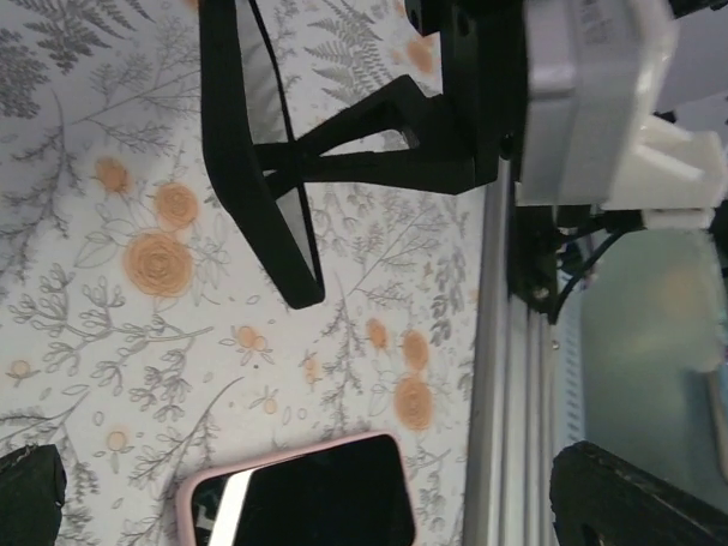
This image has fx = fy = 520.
the phone case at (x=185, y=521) lateral side relative to the gripper: left
Camera frame vertical offset sign from the tool axis for the phone case: down
